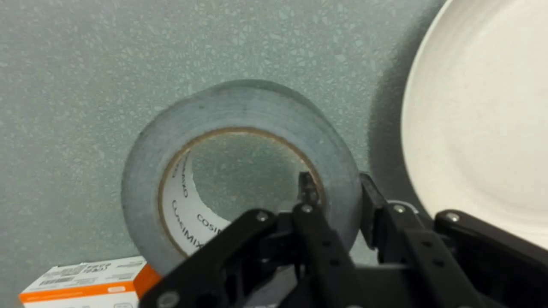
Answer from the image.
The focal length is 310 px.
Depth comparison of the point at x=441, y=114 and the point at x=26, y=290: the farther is the point at x=26, y=290.
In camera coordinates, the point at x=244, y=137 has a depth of 27.5cm.
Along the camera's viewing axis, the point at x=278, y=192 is 28.5cm out.
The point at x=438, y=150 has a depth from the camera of 24.4cm.
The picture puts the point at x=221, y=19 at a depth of 24.9cm.
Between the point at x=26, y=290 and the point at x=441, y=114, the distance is 41.6cm.
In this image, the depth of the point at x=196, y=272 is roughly 9.2cm.
